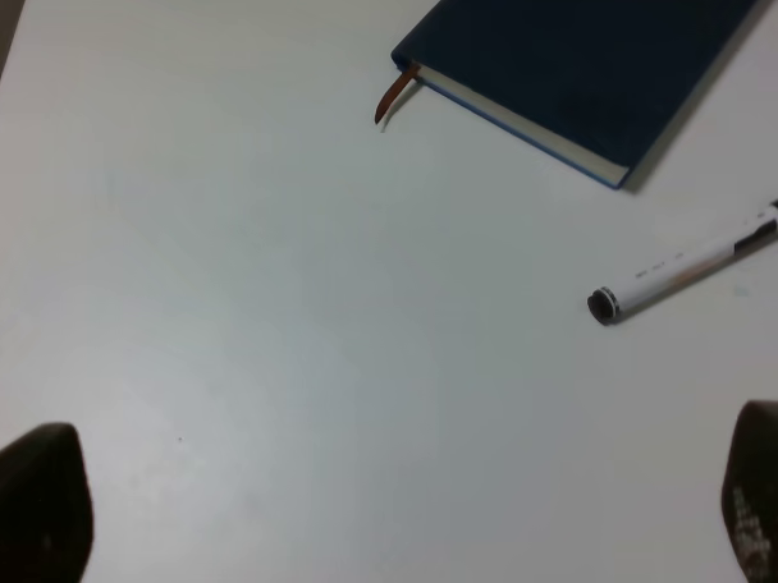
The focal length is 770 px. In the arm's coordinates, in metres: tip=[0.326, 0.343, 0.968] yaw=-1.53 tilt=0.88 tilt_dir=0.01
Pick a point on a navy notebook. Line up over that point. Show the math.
Navy notebook: at (580, 59)
Where the gripper would land: below the picture
Gap right in the picture ≈ 0.123 m
Gap up in the picture ≈ 0.280 m
Picture right, in the arm's axes = (cos(yaw), sin(yaw)) = (cos(-1.53), sin(-1.53)) = (0.041, -0.999)
Picture up, in the arm's axes = (-sin(yaw), cos(yaw)) = (0.999, 0.041)
Move = gap right × picture right + gap up × picture up = 0.123 × (0.041, -0.999) + 0.280 × (0.999, 0.041) = (0.285, -0.111) m
New position = tip + move = (0.326, 0.343) + (0.285, -0.111) = (0.611, 0.232) m
Length of the move = √(0.285² + (-0.111)²) = 0.306 m
Already lined up (within 0.02 m)? 0.306 ≥ 0.02, so no
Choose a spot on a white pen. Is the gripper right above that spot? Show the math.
White pen: at (612, 302)
Where the gripper would land: below the picture
Gap right in the picture ≈ 0.120 m
Gap up in the picture ≈ 0.131 m
Picture right, in the arm's axes = (cos(yaw), sin(yaw)) = (cos(-1.53), sin(-1.53)) = (0.041, -0.999)
Picture up, in the arm's axes = (-sin(yaw), cos(yaw)) = (0.999, 0.041)
Move = gap right × picture right + gap up × picture up = 0.120 × (0.041, -0.999) + 0.131 × (0.999, 0.041) = (0.136, -0.115) m
New position = tip + move = (0.326, 0.343) + (0.136, -0.115) = (0.462, 0.228) m
Length of the move = √(0.136² + (-0.115)²) = 0.178 m
Lined up (within 0.02 m)? 0.178 ≥ 0.02, so no
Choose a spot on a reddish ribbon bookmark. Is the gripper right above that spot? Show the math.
Reddish ribbon bookmark: at (410, 74)
Where the gripper would land: below the picture
Gap right in the picture ≈ 0.027 m
Gap up in the picture ≈ 0.279 m
Picture right, in the arm's axes = (cos(yaw), sin(yaw)) = (cos(-1.53), sin(-1.53)) = (0.041, -0.999)
Picture up, in the arm's axes = (-sin(yaw), cos(yaw)) = (0.999, 0.041)
Move = gap right × picture right + gap up × picture up = 0.027 × (0.041, -0.999) + 0.279 × (0.999, 0.041) = (0.280, -0.016) m
New position = tip + move = (0.326, 0.343) + (0.280, -0.016) = (0.606, 0.327) m
Length of the move = √(0.280² + (-0.016)²) = 0.280 m
Lined up (within 0.02 m)? 0.280 ≥ 0.02, so no
